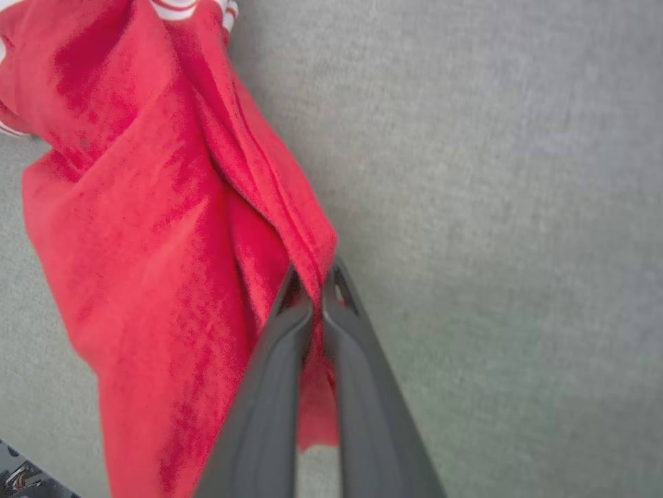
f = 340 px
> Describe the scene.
A crumpled red cloth item with white striped trim lies on a plain grey surface. Two dark gripper fingers reach in from the bottom and pinch one edge of it. Part of a dark, mechanical-looking object shows in the bottom left corner.
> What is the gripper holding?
The gripper is pinching a fold of red cloth.
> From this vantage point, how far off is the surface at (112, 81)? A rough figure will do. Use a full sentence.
The estimated depth of the surface at (112, 81) from the camera is 150 mm.
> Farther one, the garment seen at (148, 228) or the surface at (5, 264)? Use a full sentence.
As for the garment seen at (148, 228) and the surface at (5, 264), the farther away is the surface at (5, 264).
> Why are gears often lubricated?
Lubrication reduces friction and wear between the gear teeth.
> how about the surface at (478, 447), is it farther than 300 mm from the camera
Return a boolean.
False
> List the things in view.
Red cloth with white striped trim, grey surface, gripper fingers, dark object in the corner
